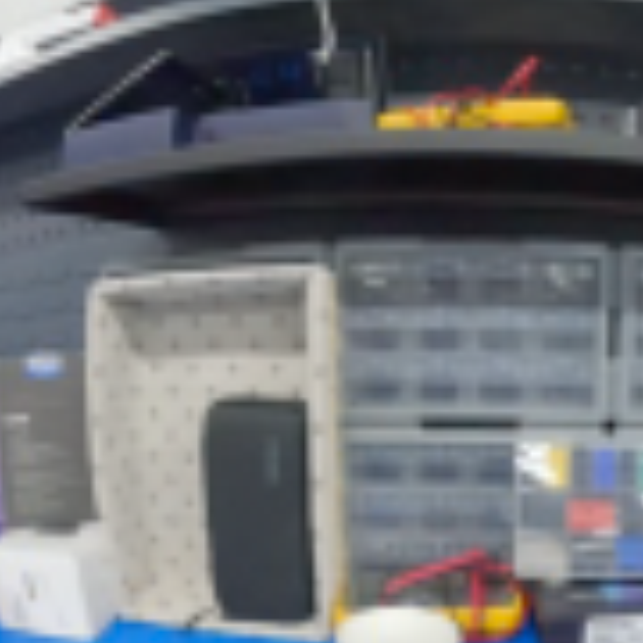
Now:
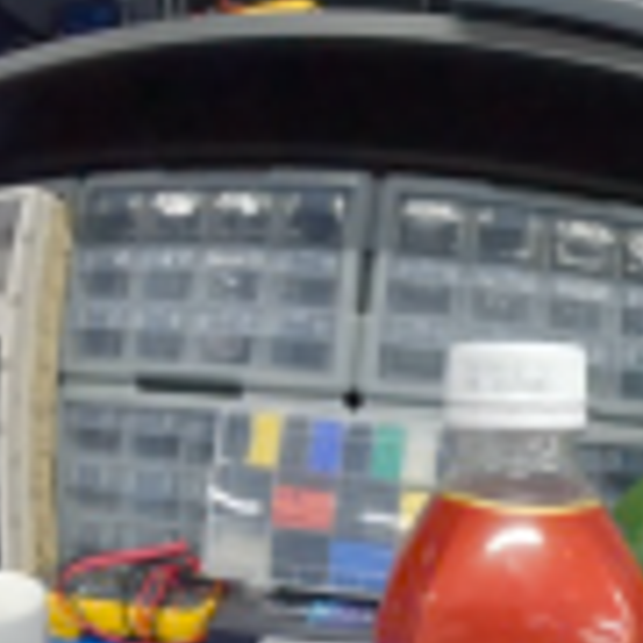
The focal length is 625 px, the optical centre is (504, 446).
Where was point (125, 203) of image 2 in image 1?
[386, 269]
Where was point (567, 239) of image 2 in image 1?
out of view
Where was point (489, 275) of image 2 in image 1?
out of view
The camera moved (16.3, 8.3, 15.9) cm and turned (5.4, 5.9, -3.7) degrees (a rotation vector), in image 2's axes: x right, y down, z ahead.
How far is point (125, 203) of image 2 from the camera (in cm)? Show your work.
Same point in image 1: (386, 269)
Lens distortion: too large to triangulate
Estimated depth: about 44.1 cm
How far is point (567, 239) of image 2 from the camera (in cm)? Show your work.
Same point in image 1: out of view, so can't triangulate
Estimated depth: about 50.0 cm
